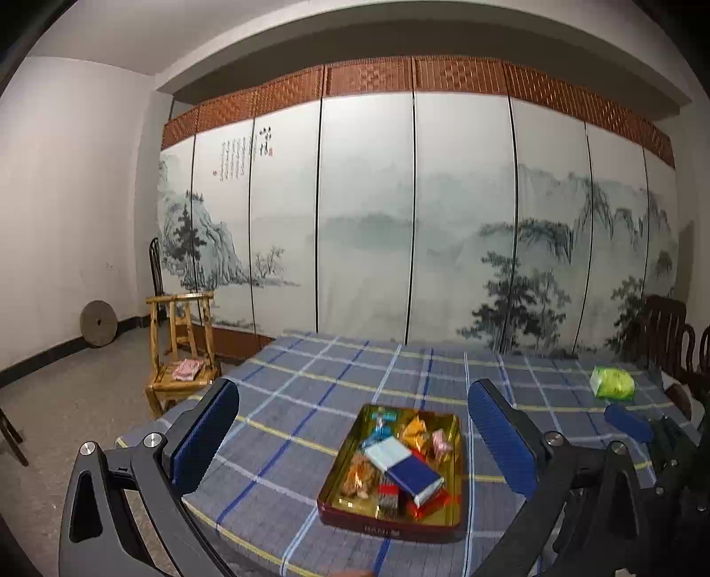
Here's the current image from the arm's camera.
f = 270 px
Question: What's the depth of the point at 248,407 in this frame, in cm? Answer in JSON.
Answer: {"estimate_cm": 50.6}

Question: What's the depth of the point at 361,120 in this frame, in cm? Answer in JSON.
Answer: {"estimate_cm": 117.8}

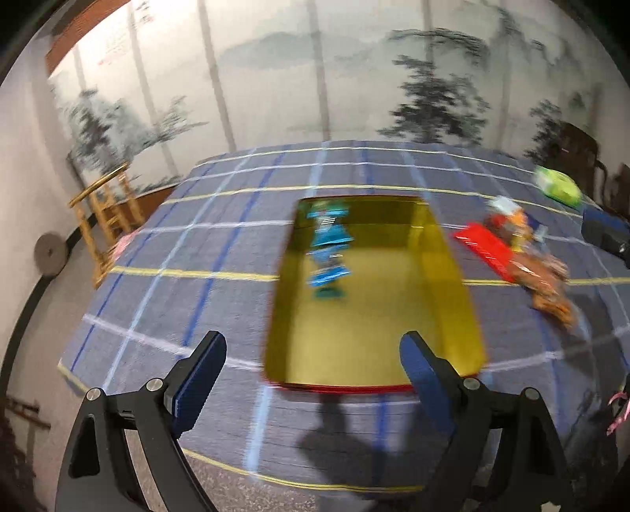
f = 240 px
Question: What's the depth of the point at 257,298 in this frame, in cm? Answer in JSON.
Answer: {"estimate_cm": 26.9}

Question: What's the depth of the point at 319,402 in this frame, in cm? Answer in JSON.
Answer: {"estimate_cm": 18.5}

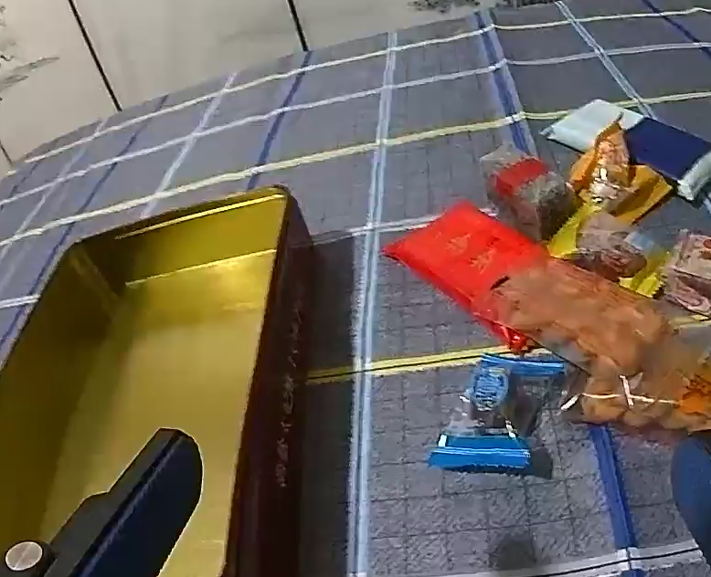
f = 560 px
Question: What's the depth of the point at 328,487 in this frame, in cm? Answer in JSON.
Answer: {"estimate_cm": 23.3}

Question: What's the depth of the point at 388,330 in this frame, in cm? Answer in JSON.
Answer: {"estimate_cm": 28.8}

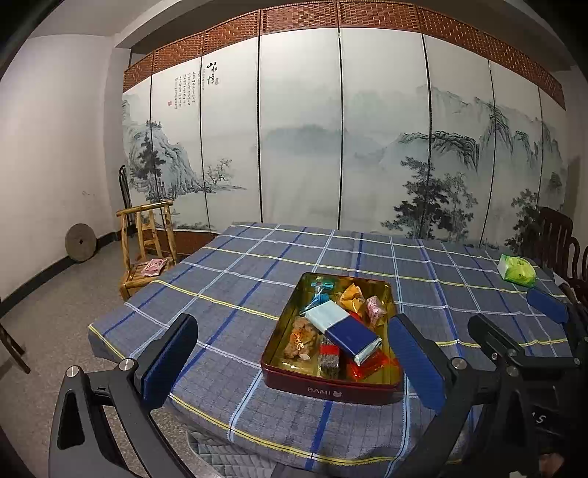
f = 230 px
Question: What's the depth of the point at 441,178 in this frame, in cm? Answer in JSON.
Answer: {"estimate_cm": 101.9}

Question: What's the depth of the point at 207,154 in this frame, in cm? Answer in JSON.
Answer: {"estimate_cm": 142.0}

